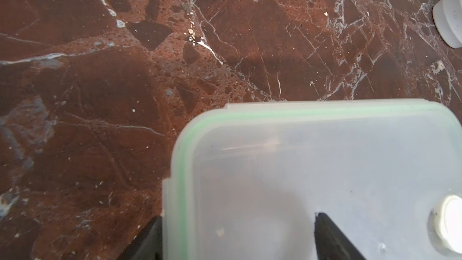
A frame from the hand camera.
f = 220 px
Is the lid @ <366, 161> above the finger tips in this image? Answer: yes
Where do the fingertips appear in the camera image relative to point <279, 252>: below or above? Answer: above
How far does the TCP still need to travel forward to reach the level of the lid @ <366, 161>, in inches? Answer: 1.2
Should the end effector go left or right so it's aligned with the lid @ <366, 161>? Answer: right
